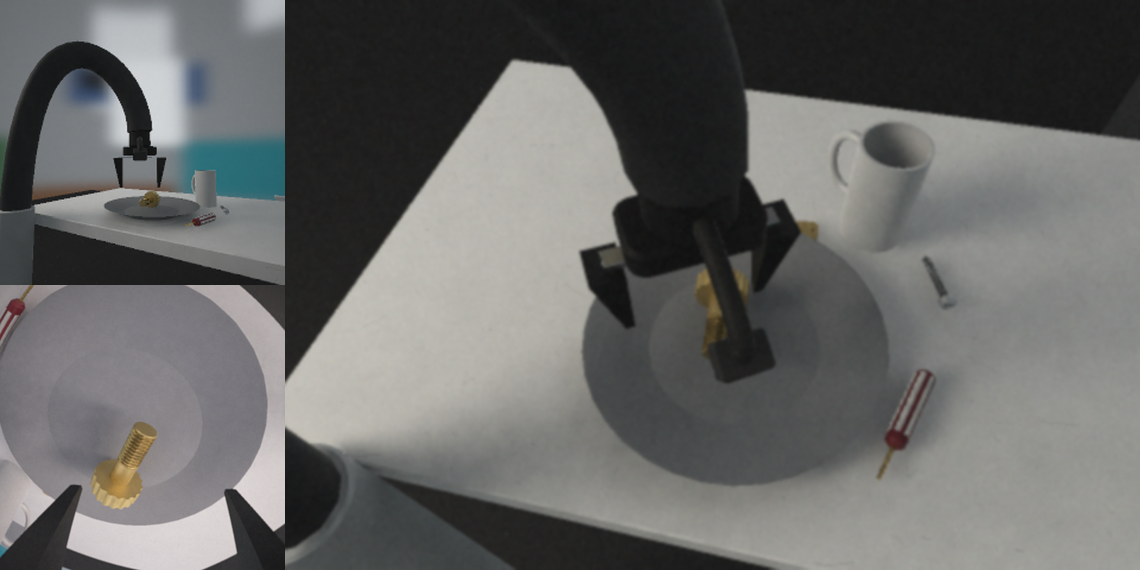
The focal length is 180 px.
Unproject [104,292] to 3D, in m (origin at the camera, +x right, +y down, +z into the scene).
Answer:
(-0.027, -0.092, 0.098)

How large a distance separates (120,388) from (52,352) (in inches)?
2.62

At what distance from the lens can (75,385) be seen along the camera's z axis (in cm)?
14.7

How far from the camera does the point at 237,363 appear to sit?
0.115m

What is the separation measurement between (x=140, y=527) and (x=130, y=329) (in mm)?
266

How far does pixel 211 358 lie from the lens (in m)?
0.120

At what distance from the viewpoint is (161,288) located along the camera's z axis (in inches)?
3.67

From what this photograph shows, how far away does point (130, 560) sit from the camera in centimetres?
33.7

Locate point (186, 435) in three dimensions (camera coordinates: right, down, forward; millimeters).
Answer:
(40, 7, 163)

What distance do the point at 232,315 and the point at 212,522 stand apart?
0.272 metres

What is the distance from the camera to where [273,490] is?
0.660ft

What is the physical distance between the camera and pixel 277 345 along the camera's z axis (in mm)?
116

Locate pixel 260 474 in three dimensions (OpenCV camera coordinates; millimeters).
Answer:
(146, 58, 186)

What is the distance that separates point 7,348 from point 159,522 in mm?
249

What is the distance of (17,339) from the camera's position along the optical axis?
11.2cm

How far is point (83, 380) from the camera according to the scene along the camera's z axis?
0.475 feet
